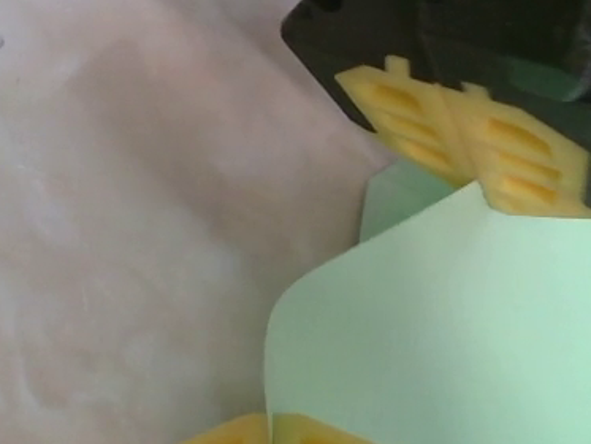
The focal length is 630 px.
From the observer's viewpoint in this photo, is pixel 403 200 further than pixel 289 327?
Yes

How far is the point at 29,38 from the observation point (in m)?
0.133

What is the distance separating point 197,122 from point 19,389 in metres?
0.070

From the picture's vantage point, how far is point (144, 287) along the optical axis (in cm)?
13.3

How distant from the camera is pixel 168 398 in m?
0.131

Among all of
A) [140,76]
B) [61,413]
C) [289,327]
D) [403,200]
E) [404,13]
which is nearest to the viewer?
[404,13]

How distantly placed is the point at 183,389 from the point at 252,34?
0.090 metres

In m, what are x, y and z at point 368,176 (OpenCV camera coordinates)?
(0.019, -0.012, 0.168)

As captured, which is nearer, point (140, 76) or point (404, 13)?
point (404, 13)

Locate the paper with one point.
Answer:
[525,346]

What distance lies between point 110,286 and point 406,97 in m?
0.075

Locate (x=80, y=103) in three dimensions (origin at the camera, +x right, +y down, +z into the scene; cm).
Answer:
(-4.8, -2.6, 13.5)

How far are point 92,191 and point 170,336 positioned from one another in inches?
1.40

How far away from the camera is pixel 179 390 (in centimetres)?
13.2

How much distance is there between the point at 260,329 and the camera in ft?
0.470

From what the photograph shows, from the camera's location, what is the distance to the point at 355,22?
8.0 cm

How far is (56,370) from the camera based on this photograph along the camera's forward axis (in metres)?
0.122

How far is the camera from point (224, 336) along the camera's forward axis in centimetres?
13.9
